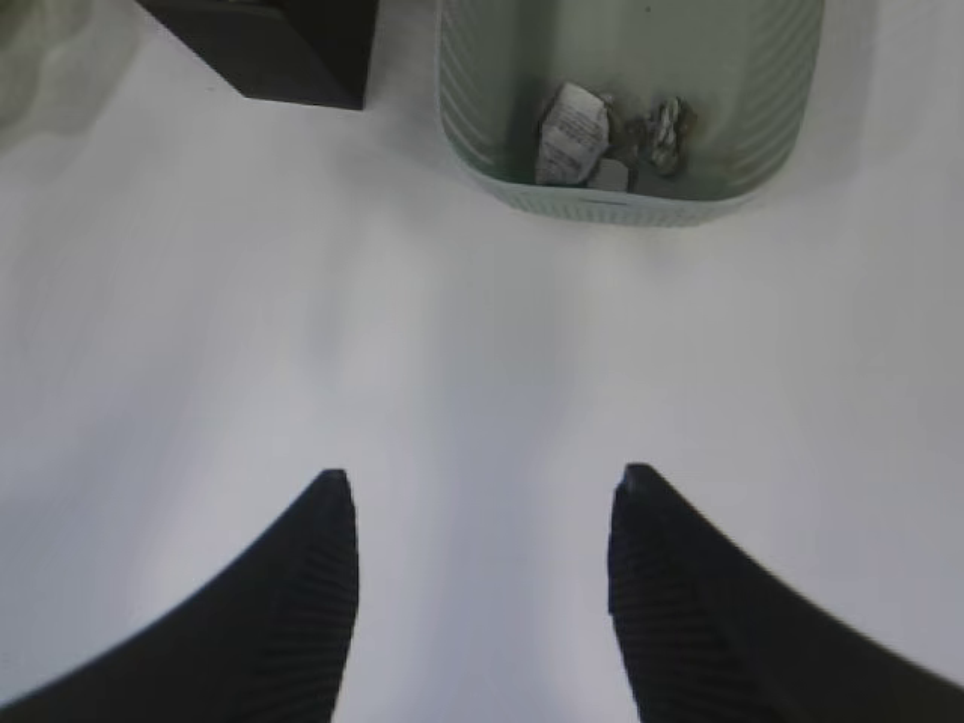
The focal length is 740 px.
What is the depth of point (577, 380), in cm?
38.8
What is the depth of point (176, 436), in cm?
41.6
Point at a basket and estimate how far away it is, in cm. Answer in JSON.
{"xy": [738, 56], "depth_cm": 38.5}
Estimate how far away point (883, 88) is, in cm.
37.7
